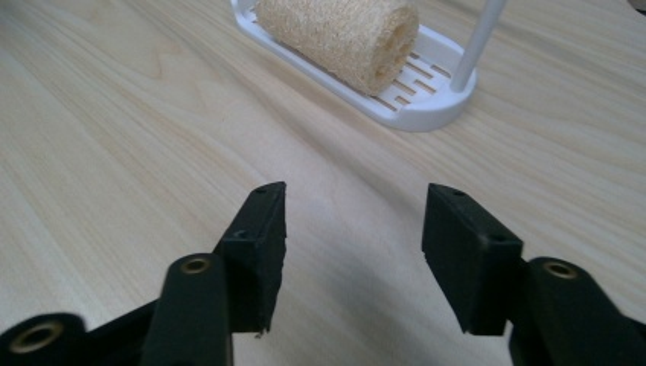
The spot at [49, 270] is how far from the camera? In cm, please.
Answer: Approximately 14 centimeters.
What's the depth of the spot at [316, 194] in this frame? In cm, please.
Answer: The spot at [316, 194] sits about 16 centimeters away.
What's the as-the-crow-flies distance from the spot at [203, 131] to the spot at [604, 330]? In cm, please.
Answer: I get 17 centimeters.
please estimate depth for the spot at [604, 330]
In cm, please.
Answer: I'd say 5 centimeters.
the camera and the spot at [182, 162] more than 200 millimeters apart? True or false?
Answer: False
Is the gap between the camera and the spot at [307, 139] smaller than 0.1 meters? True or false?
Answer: False
